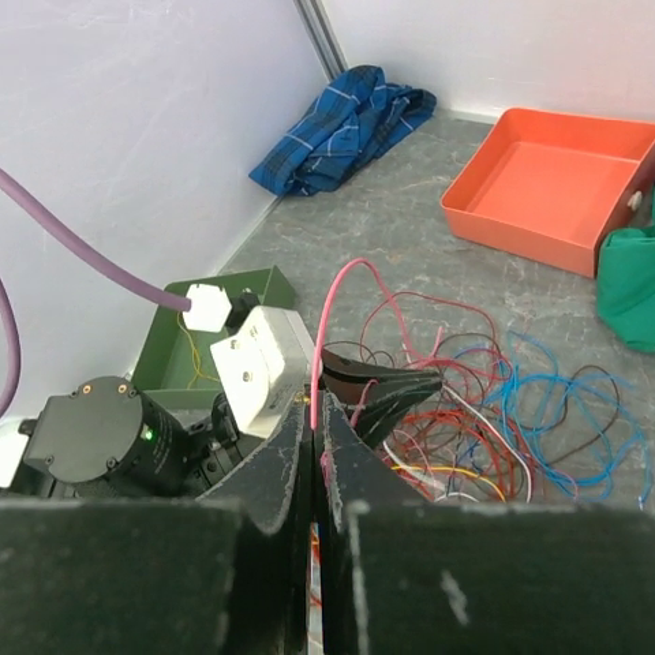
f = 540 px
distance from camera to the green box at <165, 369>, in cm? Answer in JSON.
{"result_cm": 78.7}
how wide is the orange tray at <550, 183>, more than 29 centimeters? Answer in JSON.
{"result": false}
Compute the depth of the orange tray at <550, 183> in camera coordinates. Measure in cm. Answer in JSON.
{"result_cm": 68.5}
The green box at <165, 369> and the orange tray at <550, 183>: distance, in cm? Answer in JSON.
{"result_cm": 58.9}
